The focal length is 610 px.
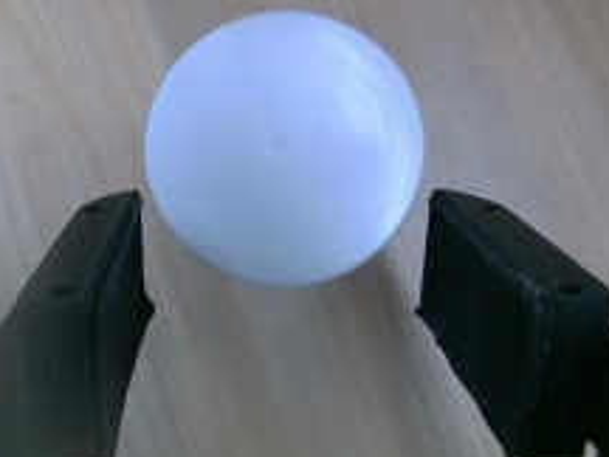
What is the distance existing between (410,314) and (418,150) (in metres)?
0.06

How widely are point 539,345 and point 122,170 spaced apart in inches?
3.92

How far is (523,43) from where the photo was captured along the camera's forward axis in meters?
0.14

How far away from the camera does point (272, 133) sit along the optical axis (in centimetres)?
8.7

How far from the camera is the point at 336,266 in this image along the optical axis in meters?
0.09

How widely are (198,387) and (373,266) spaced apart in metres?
0.05

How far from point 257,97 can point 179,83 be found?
12 millimetres

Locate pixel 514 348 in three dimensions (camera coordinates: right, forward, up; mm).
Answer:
(25, 80, -15)

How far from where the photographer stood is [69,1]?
0.464 feet

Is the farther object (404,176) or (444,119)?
(444,119)

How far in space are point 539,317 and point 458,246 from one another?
0.067 ft

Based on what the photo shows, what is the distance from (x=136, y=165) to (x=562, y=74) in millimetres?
99

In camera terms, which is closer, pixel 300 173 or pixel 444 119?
pixel 300 173

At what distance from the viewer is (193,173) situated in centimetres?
8.8

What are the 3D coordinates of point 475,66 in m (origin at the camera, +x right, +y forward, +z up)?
(0.038, 0.143, 0.037)

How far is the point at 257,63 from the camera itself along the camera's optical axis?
0.09 m

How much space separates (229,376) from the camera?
0.459ft

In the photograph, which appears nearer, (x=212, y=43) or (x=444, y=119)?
(x=212, y=43)

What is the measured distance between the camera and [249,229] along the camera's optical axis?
8.8 centimetres

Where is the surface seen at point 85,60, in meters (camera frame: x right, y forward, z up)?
(-0.053, 0.141, 0.041)

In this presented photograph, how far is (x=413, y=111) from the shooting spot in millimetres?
90
